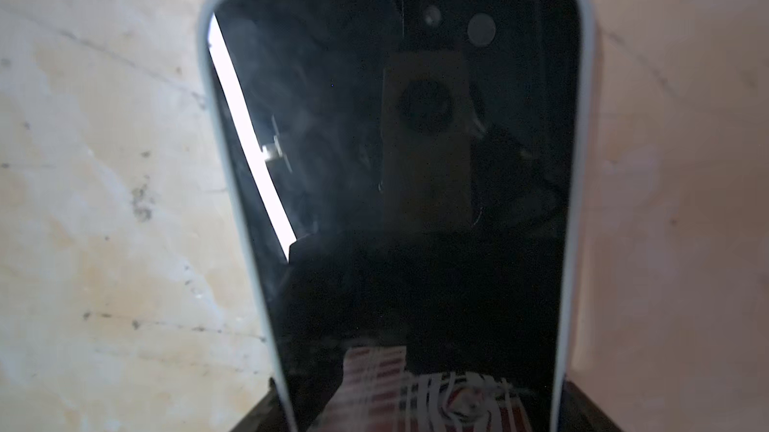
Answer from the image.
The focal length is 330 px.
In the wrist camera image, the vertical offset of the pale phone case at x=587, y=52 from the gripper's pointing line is 8.7 cm up.
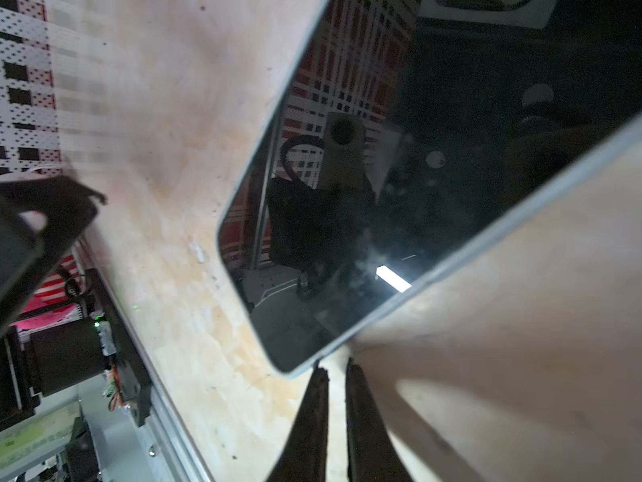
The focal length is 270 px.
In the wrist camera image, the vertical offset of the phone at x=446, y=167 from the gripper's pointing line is 7.1 cm up.
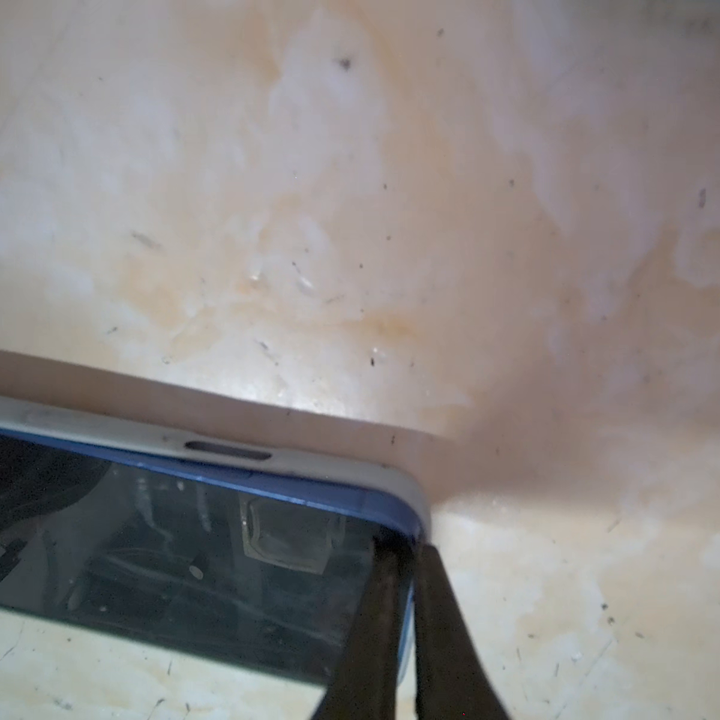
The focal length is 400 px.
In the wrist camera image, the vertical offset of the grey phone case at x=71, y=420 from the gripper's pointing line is 2.7 cm up.
